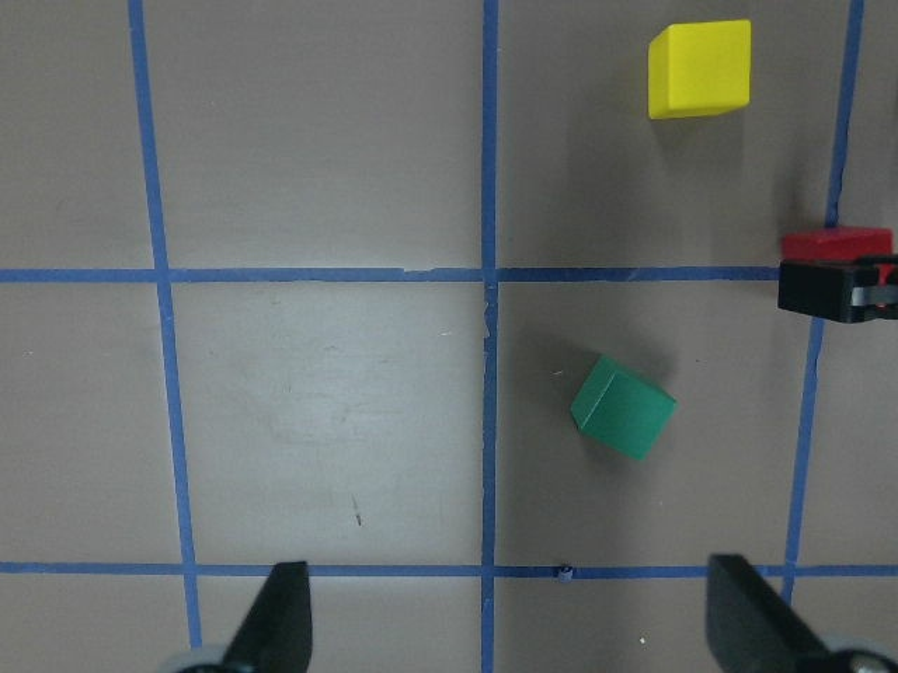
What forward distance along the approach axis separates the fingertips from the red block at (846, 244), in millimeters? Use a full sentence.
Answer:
The axial distance from the jaws to the red block at (846, 244) is 268 millimeters.
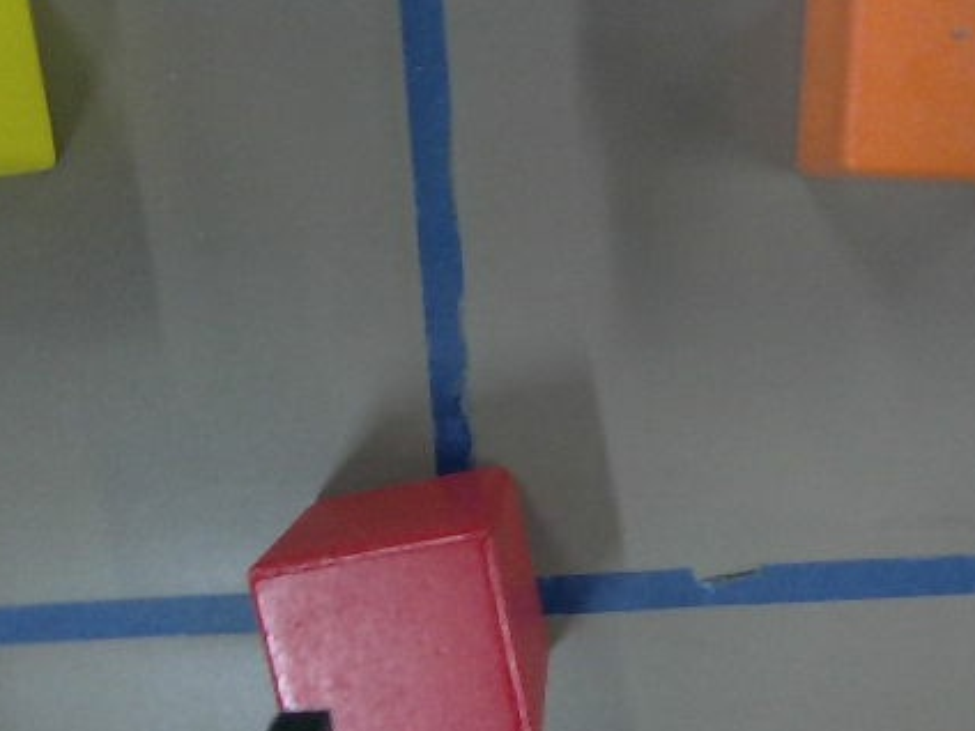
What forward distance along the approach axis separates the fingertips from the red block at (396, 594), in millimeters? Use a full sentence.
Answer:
The axial distance from the jaws to the red block at (396, 594) is 48 millimeters.
